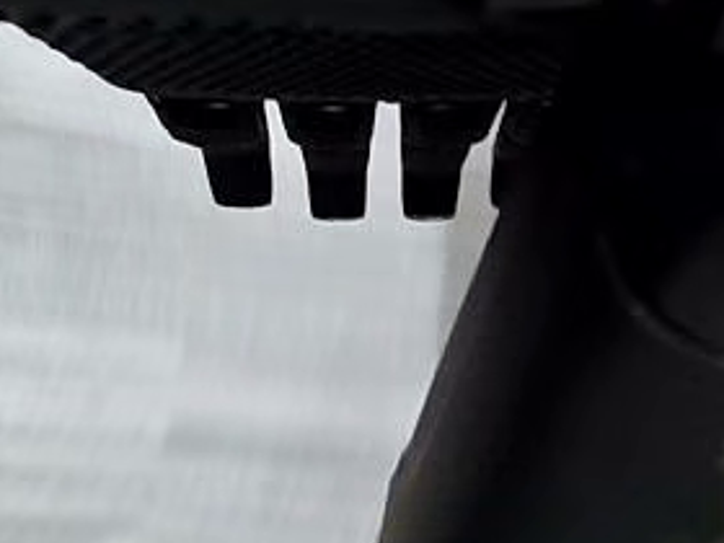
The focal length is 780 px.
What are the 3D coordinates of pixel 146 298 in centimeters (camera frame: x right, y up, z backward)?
(-19.1, -2.6, -71.4)

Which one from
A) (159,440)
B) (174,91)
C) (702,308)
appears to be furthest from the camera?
(159,440)

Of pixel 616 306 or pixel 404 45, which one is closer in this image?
pixel 616 306

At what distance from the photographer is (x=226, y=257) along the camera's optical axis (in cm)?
75.2

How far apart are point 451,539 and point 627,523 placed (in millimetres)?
15

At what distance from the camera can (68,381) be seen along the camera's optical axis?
660 mm

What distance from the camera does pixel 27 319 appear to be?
0.684 m

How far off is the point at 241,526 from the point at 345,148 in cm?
53.2

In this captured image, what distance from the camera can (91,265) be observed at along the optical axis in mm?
723

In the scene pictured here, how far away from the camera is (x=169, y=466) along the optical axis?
635mm

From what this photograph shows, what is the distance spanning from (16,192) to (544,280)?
77.1 centimetres

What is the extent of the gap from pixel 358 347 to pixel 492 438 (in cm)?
66.2

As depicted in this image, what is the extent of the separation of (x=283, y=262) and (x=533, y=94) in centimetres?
68.0

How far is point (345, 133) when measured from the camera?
0.138 m

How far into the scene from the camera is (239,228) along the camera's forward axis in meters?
0.772

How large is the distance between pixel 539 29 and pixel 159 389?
64.4cm

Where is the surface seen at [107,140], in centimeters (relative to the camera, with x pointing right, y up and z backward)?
(-25.1, 12.8, -80.2)

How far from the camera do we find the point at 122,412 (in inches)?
25.72

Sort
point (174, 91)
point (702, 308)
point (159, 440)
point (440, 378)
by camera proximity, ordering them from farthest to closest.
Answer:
1. point (159, 440)
2. point (174, 91)
3. point (440, 378)
4. point (702, 308)

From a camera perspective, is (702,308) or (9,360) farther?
(9,360)

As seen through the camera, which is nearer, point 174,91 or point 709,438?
point 709,438

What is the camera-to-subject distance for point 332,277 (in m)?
0.760

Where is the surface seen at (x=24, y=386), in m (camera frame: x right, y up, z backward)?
(-0.273, -0.095, -0.650)
